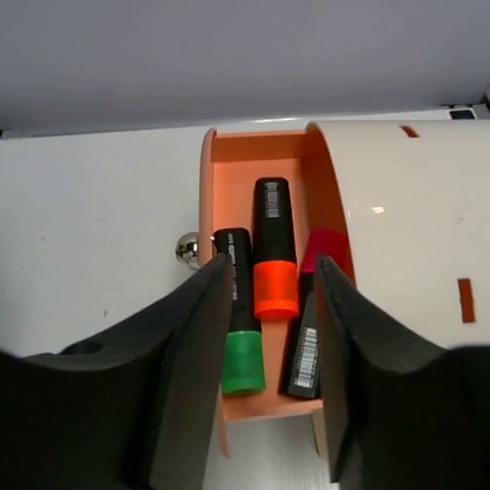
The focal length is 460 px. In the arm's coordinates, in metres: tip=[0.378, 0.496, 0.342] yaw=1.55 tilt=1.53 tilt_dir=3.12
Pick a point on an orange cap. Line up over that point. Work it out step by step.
Orange cap: at (275, 277)
Where the gripper would land: (263, 383)
Error right in the picture ≈ 0.004 m
Error up in the picture ≈ 0.059 m
Picture right, in the arm's axes = (cos(yaw), sin(yaw)) = (cos(1.55), sin(1.55)) = (0.021, 1.000)
Picture up, in the arm's axes = (-sin(yaw), cos(yaw)) = (-1.000, 0.021)
Move = error right * picture right + error up * picture up = 0.004 * (0.021, 1.000) + 0.059 * (-1.000, 0.021) = (-0.059, 0.005) m
New position = tip + move = (0.378, 0.496) + (-0.059, 0.005) = (0.319, 0.501) m
Length of the move = sqrt((-0.059)^2 + 0.005^2) = 0.059 m
Lined up before moving (within 0.02 m)? 0.059 >= 0.02, so no
